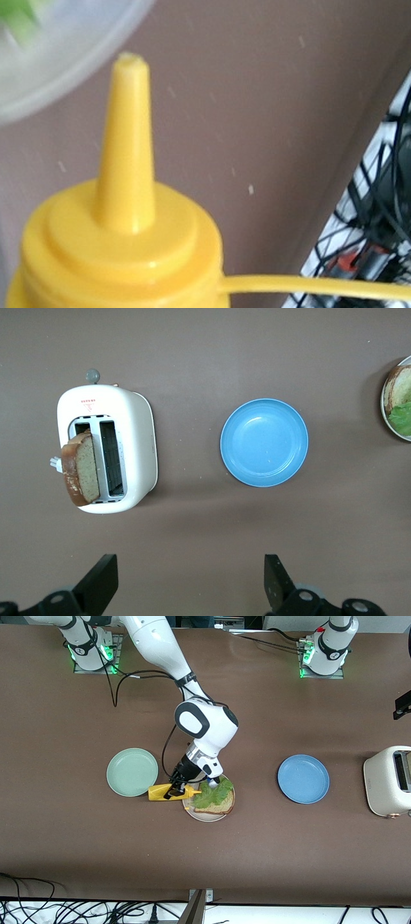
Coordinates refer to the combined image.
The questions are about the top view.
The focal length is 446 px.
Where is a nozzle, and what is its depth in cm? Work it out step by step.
Location: (127, 138)
Endpoints: (125, 233), (130, 53)
Apparent size = sqrt((130 - 125)^2 + (233 - 53)^2) = 180 px
True size: about 3.4 cm
Depth = focal length * true size / apparent size = 446 * 3.4 / 180 = 8.4 cm
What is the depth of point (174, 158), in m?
0.29
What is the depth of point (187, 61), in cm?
24.4
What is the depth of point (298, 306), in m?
0.60
